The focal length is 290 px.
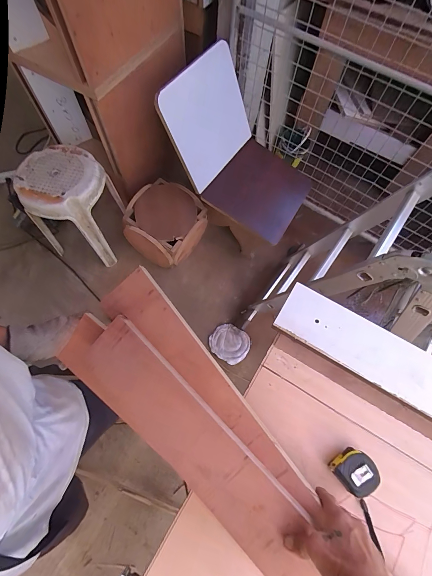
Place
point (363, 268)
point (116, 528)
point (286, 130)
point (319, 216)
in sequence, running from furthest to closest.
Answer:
point (319, 216)
point (286, 130)
point (116, 528)
point (363, 268)

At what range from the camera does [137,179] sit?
1.403m

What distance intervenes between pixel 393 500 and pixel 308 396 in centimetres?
20.2

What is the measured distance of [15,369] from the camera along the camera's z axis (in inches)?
16.43

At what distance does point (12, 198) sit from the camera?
1.325 m

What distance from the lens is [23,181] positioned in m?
1.075

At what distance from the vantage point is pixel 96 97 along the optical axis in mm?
974

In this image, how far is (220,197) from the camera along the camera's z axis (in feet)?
4.492

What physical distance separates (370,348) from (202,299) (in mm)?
1071

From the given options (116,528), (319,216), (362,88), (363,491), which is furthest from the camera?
(319,216)

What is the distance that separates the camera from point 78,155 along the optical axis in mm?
1153

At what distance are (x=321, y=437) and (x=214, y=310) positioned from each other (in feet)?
3.424

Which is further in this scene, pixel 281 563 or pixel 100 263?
pixel 100 263

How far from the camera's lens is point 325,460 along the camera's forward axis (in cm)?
50.0

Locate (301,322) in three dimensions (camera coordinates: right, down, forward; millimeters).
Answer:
(174, 70, 588)

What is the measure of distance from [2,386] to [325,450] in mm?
514

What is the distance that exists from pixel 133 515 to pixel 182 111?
1.632m

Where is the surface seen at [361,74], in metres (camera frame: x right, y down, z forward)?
(0.498, -0.732, 0.986)

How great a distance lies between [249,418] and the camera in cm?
44.5

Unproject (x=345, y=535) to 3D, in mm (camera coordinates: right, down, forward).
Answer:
(159, 302, 352)

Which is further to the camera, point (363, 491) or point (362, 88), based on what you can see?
point (362, 88)

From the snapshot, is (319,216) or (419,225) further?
(319,216)

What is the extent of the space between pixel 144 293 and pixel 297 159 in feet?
4.348
